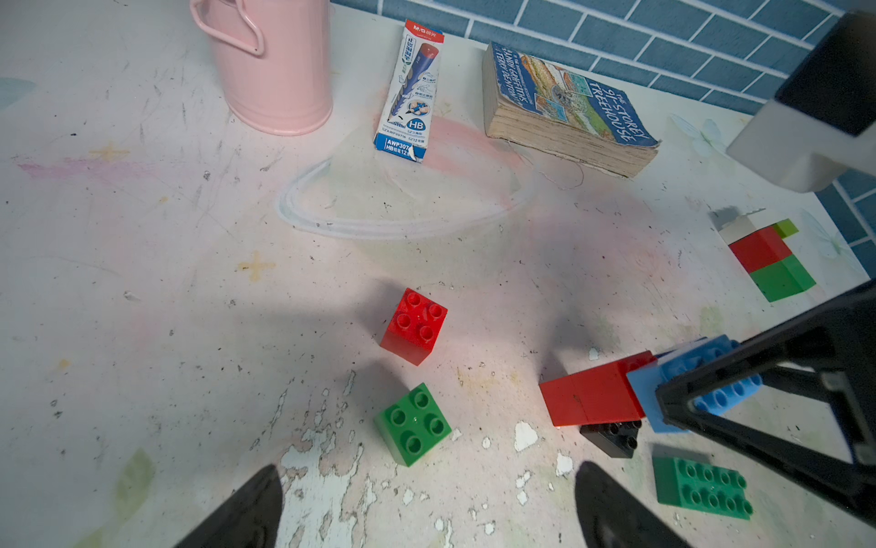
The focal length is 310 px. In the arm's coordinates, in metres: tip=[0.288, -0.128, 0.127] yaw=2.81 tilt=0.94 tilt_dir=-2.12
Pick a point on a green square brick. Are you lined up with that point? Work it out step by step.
Green square brick: pixel (412, 425)
Where the gripper would land, going straight down: (375, 456)
Gap right in the picture ≈ 0.014 m
Gap up in the picture ≈ 0.017 m
Picture right, in the arm's axes = (cos(yaw), sin(yaw)) = (cos(2.81), sin(2.81)) = (-0.946, 0.326)
Picture up, in the arm's axes = (-sin(yaw), cos(yaw)) = (-0.326, -0.946)
Move = gap right × picture right + gap up × picture up = 0.014 × (-0.946, 0.326) + 0.017 × (-0.326, -0.946) = (-0.019, -0.012) m
Target = tip + move = (0.288, -0.128) + (-0.019, -0.012) = (0.269, -0.140) m
Length of the move = √((-0.019)² + (-0.012)²) = 0.022 m
Lined up (within 0.02 m)? 0.022 ≥ 0.02, so no
